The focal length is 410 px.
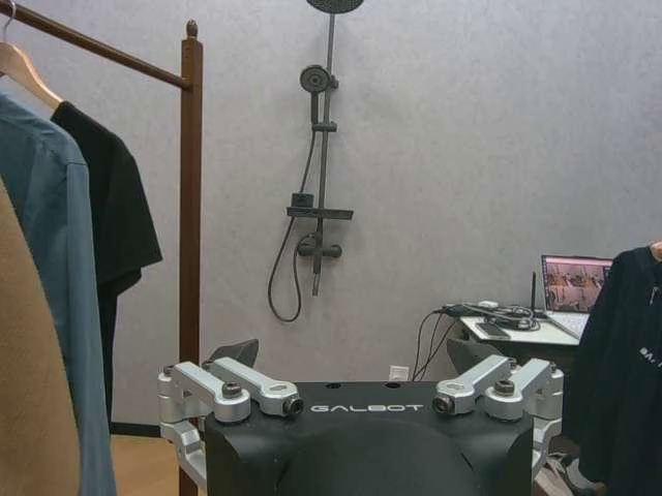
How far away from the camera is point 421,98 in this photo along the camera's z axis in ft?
5.804

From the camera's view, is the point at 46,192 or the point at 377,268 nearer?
the point at 46,192

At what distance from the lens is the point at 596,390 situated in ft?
3.665

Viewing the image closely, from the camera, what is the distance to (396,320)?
1.866m

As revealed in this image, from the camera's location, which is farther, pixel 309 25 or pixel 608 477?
pixel 309 25

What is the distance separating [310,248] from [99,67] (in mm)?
1250

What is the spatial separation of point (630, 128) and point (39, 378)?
85.66 inches

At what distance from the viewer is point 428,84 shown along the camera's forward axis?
1.761 meters

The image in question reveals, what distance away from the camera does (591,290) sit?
5.255 feet

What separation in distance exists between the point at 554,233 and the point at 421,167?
2.167 feet

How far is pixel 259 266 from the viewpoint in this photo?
6.134 ft

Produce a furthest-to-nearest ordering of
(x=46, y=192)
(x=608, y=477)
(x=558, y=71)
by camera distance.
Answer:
(x=558, y=71) > (x=608, y=477) > (x=46, y=192)

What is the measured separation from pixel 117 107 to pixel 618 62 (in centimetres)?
219.6

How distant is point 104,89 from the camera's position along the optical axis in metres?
1.826

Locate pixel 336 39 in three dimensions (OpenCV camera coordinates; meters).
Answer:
(0.023, -0.931, 1.763)

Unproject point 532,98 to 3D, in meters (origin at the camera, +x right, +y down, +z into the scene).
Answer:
(0.868, -0.670, 1.747)

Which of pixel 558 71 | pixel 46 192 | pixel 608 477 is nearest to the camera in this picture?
pixel 46 192

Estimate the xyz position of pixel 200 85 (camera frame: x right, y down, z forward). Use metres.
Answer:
(-0.324, -0.417, 1.003)

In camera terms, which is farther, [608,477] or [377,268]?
[377,268]

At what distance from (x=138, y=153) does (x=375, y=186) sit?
1.084 meters

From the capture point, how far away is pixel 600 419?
43.01 inches

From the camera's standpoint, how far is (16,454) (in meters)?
0.427

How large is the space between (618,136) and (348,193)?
119.4cm
